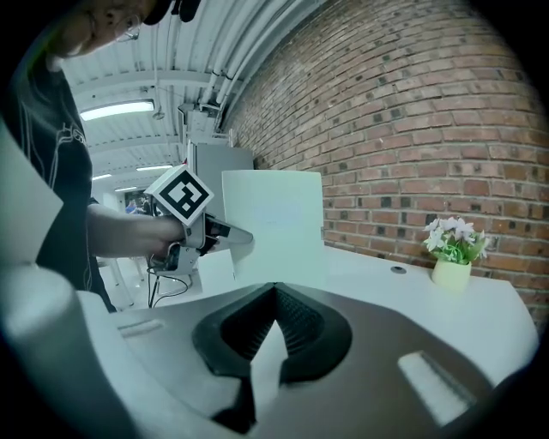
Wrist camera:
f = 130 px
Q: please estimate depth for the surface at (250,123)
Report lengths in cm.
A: 122.2 cm
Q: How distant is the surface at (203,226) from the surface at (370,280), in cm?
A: 47.4 cm
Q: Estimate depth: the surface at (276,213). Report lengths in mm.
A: 276 mm
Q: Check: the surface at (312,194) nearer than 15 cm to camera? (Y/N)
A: N
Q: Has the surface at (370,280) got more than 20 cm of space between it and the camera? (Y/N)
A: Y
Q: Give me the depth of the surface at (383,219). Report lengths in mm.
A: 444 mm
